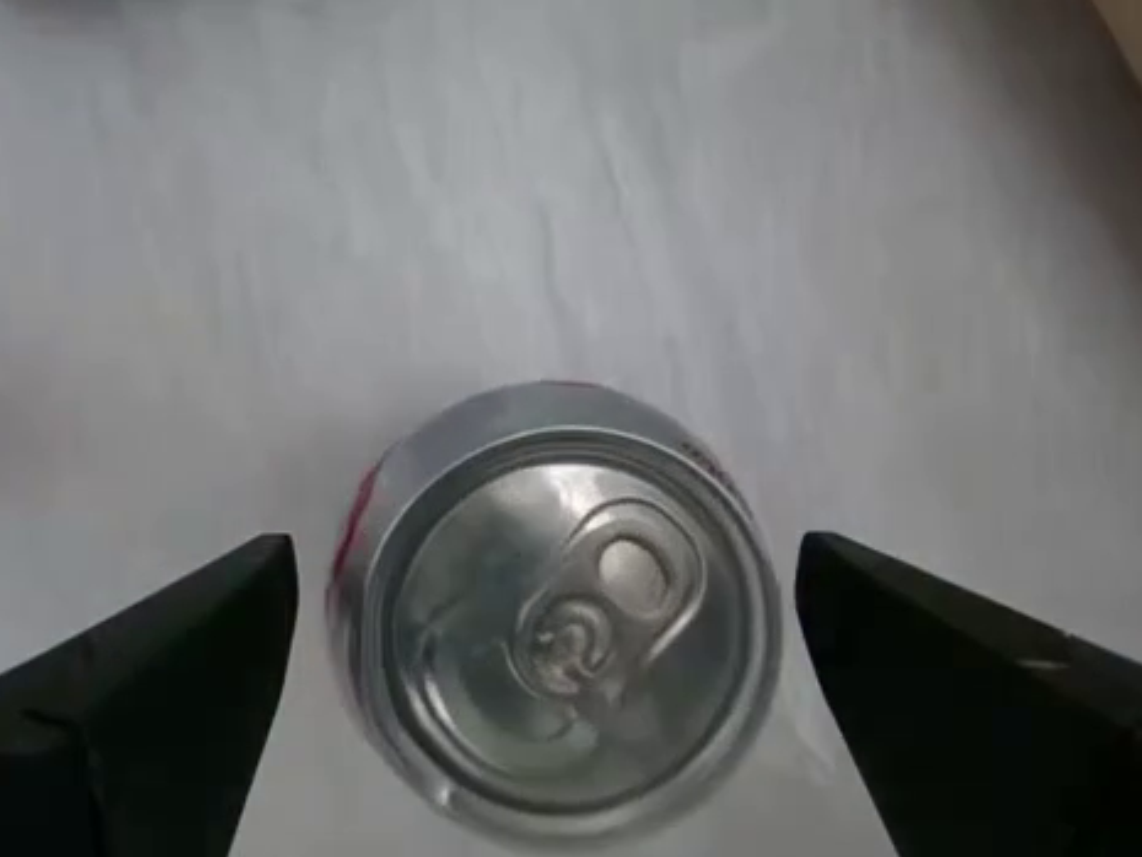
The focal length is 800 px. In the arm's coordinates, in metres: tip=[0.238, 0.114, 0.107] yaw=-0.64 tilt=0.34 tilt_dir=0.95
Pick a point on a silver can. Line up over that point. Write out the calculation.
Silver can: pixel (556, 605)
Going straight down, the gripper lands at: (552, 579)
Offset right in the picture ≈ 0.000 m
Offset up in the picture ≈ -0.003 m
Picture right, in the arm's axes = (cos(yaw), sin(yaw)) = (cos(-0.64), sin(-0.64)) = (0.802, -0.597)
Picture up, in the arm's axes = (-sin(yaw), cos(yaw)) = (0.597, 0.802)
Move = offset right × picture right + offset up × picture up = 0.000 × (0.802, -0.597) + (-0.003) × (0.597, 0.802) = (-0.002, -0.002) m
New position = tip + move = (0.238, 0.114) + (-0.002, -0.002) = (0.236, 0.112) m
Distance to move = √((-0.002)² + (-0.002)²) = 0.003 m
Already lined up (within 0.02 m)? 0.003 < 0.02, so yes
